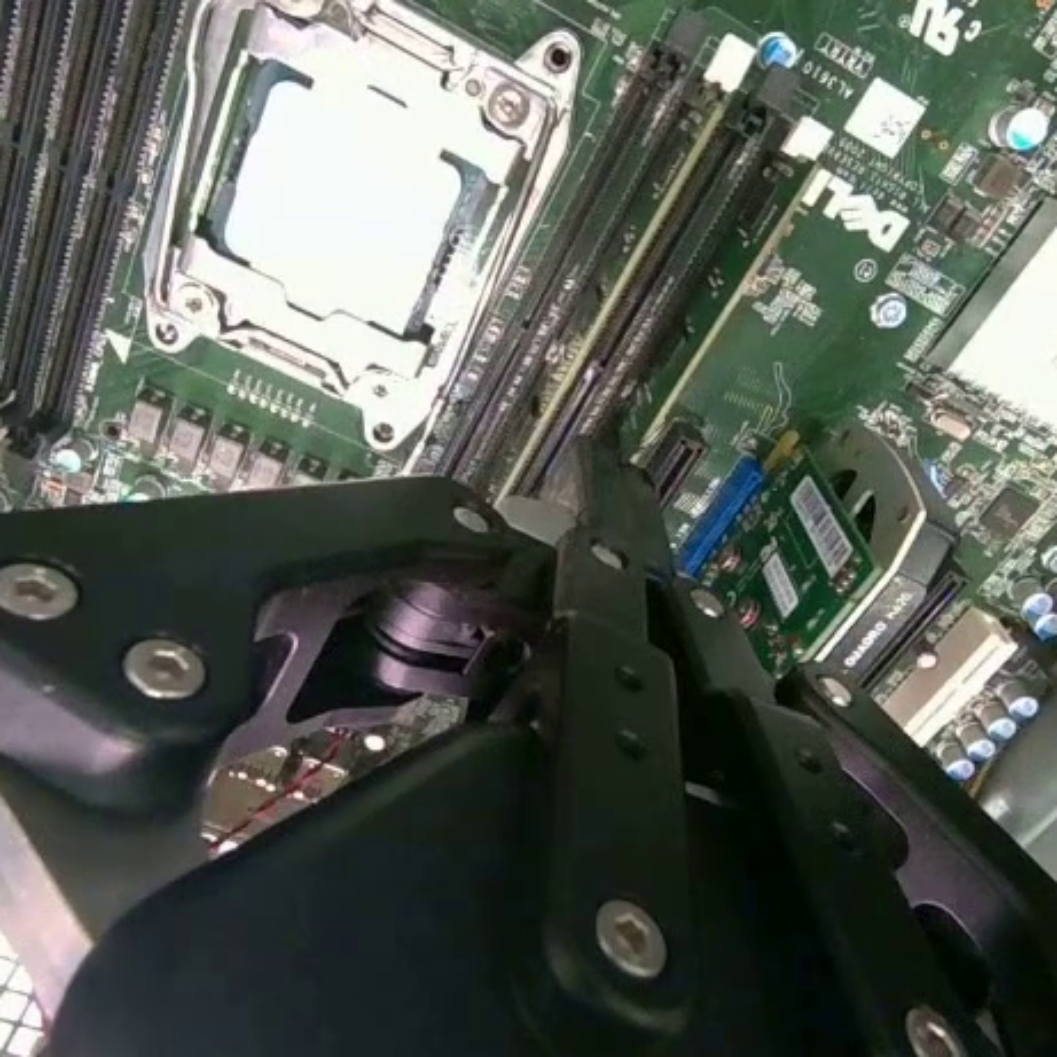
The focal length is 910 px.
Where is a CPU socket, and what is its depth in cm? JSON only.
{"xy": [365, 161], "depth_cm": 19.0}
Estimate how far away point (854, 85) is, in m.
0.187
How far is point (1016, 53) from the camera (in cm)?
18.4
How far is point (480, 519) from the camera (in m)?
0.118
